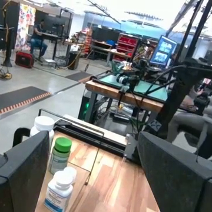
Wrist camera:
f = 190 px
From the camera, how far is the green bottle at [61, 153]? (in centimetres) 47.8 centimetres
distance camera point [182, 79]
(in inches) 24.8 inches
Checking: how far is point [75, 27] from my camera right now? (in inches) 211.0 inches
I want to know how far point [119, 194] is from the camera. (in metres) 0.569 metres
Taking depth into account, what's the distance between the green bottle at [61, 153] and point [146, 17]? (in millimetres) 5257 millimetres
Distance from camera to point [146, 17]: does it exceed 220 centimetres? Yes
